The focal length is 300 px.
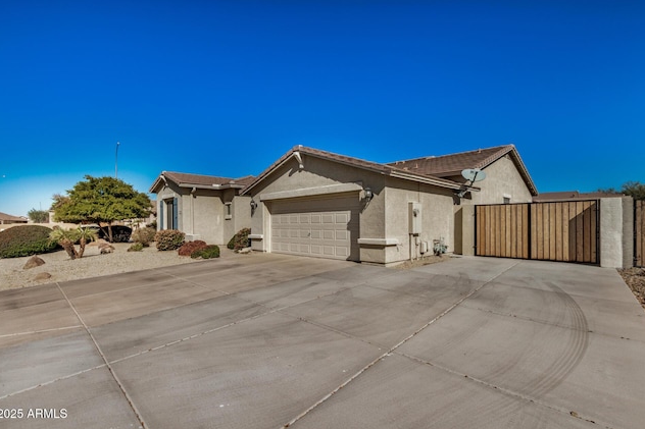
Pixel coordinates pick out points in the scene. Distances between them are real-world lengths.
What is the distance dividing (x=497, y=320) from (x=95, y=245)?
63.4ft

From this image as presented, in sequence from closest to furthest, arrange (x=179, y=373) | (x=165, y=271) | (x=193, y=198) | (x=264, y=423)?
(x=264, y=423) < (x=179, y=373) < (x=165, y=271) < (x=193, y=198)

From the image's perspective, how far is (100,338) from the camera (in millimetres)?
4201

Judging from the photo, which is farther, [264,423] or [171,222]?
[171,222]

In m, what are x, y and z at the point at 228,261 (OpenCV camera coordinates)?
(-3.57, 1.78, 11.15)

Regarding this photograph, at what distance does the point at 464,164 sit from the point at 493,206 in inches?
141

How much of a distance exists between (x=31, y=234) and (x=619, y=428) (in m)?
20.4

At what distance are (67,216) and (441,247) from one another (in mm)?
20321

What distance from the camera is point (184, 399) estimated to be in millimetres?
2747

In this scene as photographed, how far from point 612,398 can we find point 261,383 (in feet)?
10.7

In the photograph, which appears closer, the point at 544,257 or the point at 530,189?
the point at 544,257

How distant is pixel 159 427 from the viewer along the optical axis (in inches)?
94.1

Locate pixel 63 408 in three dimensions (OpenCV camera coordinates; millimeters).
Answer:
(-2341, 1756, 2661)

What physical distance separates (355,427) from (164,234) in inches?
591

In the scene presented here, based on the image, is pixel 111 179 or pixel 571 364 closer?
pixel 571 364

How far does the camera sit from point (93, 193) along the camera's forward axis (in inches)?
701

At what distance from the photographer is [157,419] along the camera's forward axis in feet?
8.15

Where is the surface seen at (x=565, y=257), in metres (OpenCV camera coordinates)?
(8.24, 1.46, 10.04)

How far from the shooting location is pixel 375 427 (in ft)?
7.69

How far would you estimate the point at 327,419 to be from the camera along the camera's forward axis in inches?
96.9

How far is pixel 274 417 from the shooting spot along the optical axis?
97.9 inches

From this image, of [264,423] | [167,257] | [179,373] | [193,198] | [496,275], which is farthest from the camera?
[193,198]

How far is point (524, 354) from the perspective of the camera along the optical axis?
3.55 m
